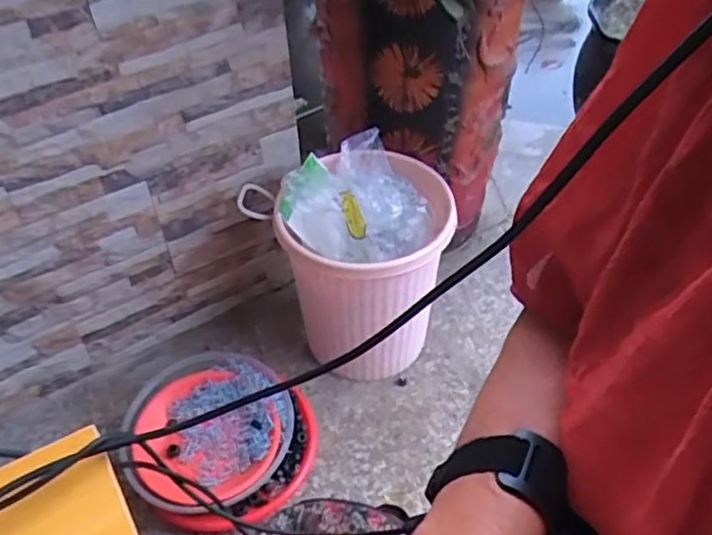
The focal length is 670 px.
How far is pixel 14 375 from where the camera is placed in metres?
0.99

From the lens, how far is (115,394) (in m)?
1.05

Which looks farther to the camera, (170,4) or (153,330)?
(153,330)

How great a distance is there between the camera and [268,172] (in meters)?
1.06

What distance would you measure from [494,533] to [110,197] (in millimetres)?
772

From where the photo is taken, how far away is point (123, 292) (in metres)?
1.03

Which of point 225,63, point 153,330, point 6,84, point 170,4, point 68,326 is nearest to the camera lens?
point 6,84

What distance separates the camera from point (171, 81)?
0.87 metres

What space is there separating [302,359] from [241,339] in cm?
10.7

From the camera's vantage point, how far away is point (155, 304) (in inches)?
42.54

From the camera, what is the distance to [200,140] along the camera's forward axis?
37.41 inches

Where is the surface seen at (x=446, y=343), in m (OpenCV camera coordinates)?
(0.153, 0.129, 1.132)

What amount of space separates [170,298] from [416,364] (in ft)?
1.36

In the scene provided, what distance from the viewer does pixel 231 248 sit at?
1.11 metres

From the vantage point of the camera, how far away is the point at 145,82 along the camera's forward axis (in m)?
0.84

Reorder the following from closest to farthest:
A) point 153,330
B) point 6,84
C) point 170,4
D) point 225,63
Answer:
1. point 6,84
2. point 170,4
3. point 225,63
4. point 153,330

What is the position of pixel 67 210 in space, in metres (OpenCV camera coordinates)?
(-0.379, -0.075, 0.882)

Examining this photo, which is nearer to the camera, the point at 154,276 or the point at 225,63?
the point at 225,63

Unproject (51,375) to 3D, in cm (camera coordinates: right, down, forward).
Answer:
(-47.1, 16.6, 104.0)

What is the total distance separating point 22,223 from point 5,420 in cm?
35.6

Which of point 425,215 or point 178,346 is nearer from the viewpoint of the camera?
point 425,215

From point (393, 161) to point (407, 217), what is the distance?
0.10 m

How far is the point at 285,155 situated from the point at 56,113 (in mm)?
357
